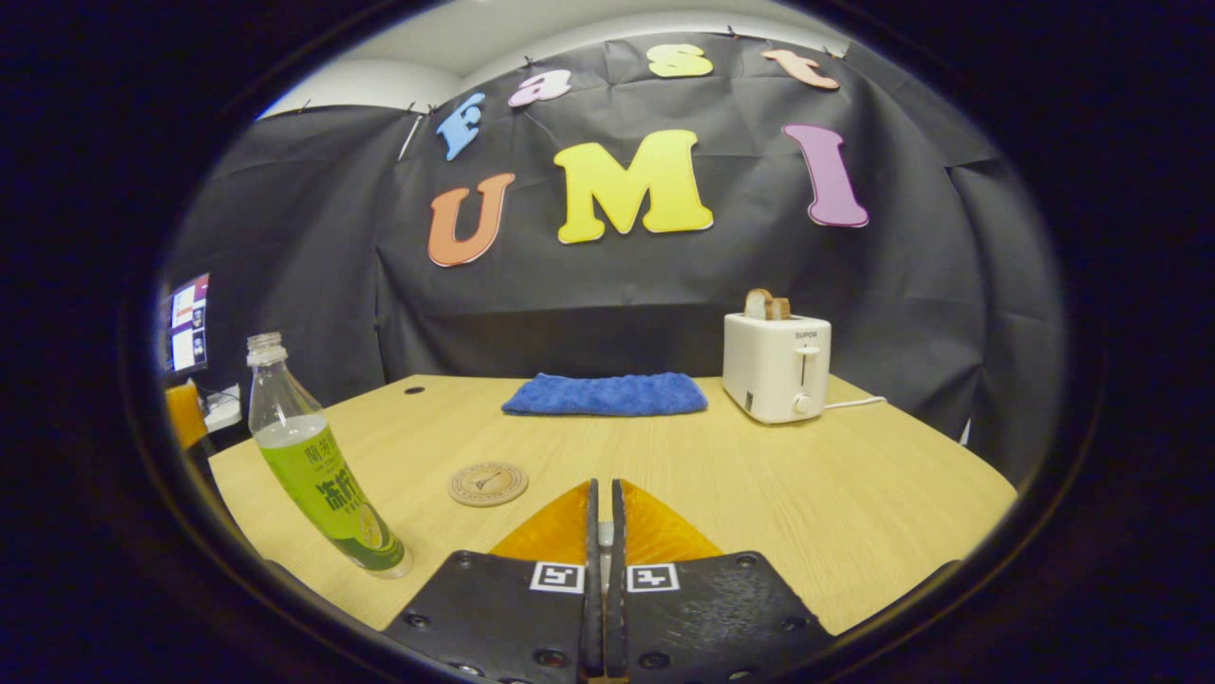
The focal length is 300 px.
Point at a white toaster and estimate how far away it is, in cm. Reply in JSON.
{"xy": [778, 350], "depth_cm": 36.7}
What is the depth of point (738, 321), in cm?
48.6
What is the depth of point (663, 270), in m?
0.619
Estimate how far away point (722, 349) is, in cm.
62.0
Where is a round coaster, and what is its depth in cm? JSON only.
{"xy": [487, 483], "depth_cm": 28.4}
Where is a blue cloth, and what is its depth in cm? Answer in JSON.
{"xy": [634, 395], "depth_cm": 53.5}
